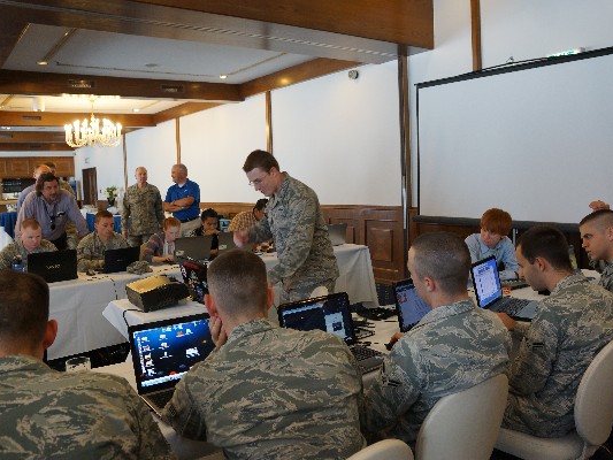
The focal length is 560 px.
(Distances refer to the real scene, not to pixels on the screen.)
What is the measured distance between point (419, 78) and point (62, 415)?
572 cm

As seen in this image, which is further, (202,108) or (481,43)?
(202,108)

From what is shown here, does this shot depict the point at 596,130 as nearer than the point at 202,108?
Yes

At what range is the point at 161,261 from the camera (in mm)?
4673

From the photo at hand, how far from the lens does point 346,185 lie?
24.0 feet

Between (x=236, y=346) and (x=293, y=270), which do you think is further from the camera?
(x=293, y=270)

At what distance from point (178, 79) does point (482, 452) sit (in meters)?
7.69

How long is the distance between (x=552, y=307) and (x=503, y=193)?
3477 mm

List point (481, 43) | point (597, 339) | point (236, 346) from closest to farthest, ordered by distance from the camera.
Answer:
point (236, 346) < point (597, 339) < point (481, 43)

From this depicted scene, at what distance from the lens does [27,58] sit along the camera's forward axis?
6.47 metres

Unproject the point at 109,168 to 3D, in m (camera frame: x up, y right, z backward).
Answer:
(1.64, -5.23, -14.97)

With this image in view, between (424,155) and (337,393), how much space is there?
16.3ft

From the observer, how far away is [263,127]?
8.78m

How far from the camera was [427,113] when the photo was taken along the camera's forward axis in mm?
5924

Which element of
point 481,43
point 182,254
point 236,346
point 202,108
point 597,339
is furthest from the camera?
point 202,108

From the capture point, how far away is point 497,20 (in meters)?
5.34

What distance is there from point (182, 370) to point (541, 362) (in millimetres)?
1285

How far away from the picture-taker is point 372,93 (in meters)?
6.82

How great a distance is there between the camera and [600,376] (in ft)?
6.21

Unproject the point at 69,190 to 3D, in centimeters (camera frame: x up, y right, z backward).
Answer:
(44, -262, -621)

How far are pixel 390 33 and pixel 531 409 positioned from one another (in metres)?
4.19

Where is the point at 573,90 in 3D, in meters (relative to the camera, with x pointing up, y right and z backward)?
(1.15, 2.20, -4.63)

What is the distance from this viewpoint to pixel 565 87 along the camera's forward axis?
4681mm
